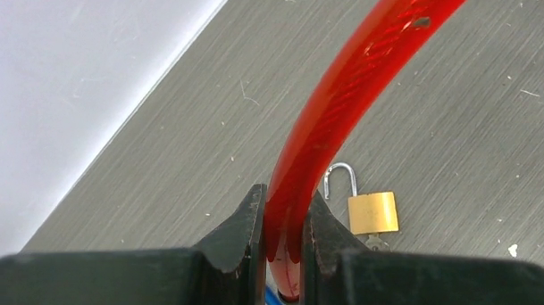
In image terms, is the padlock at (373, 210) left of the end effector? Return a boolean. False
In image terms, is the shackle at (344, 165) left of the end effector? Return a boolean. False
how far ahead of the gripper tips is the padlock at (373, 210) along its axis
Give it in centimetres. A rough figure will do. 10 centimetres.
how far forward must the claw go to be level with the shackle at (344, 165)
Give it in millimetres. 155 millimetres.
